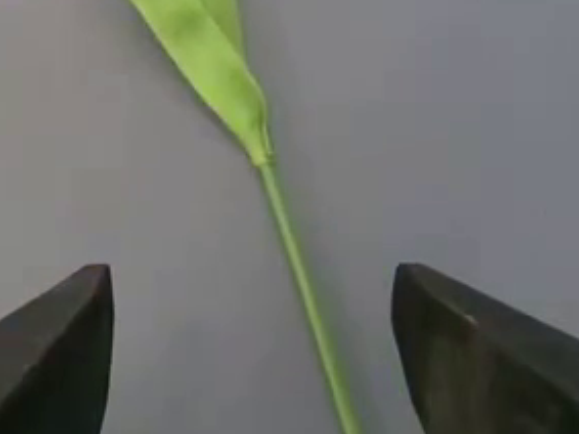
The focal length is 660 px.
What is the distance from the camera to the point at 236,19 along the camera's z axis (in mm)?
206

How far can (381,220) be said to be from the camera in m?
0.20

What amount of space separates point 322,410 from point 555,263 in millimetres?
84

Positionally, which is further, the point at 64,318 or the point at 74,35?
the point at 74,35

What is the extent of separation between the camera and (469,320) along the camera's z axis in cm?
8.6

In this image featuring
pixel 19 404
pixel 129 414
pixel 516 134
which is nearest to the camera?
pixel 19 404

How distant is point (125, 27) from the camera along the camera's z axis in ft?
0.67

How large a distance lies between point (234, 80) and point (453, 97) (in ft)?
0.23

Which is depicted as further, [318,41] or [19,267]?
[318,41]

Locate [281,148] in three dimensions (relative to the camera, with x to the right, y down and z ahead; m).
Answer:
(-0.003, -0.021, 0.203)

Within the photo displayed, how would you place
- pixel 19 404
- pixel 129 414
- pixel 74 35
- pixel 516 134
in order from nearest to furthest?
pixel 19 404 < pixel 129 414 < pixel 74 35 < pixel 516 134

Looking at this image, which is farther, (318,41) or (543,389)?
(318,41)

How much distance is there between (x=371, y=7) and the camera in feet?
0.73

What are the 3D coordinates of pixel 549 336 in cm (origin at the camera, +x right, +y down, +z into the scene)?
(3.0, 1.4, 8.4)

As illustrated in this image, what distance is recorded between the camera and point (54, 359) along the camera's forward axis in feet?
0.23

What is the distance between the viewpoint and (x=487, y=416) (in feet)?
0.27

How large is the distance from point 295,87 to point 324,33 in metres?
0.02

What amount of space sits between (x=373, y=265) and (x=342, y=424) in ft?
0.15

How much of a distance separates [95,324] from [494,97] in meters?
0.17

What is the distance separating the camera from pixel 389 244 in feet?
0.66

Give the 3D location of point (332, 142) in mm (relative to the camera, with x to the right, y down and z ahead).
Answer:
(12, -23, 207)

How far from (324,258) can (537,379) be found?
12.4cm

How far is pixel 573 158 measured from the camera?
22.2 cm
